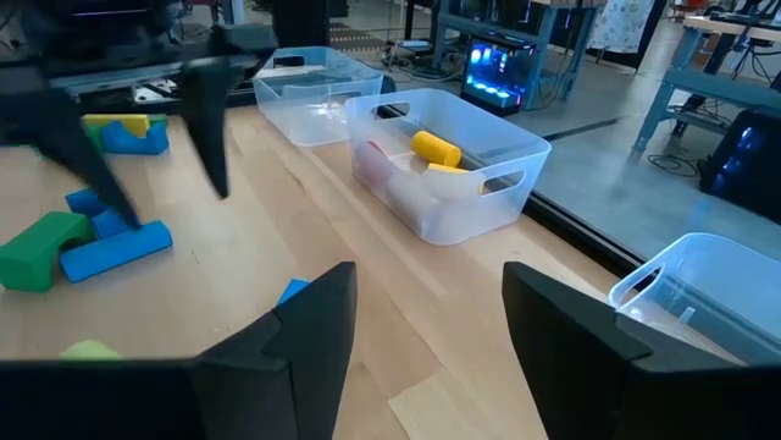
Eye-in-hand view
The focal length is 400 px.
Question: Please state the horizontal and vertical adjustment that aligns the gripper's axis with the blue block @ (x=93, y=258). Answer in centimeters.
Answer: It's 24.4 cm left and 8.2 cm down.

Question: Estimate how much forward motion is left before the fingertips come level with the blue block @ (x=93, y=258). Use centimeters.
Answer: About 18.2 cm.

